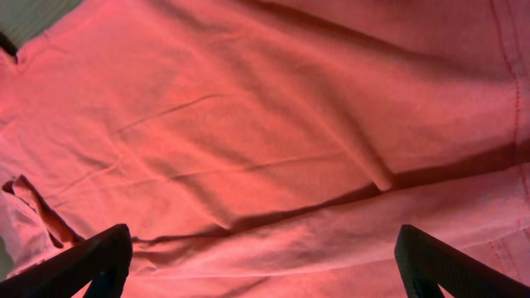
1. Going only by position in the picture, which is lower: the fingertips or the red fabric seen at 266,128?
the fingertips
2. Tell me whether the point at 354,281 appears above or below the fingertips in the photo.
below
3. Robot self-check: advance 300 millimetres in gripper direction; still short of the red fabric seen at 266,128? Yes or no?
no
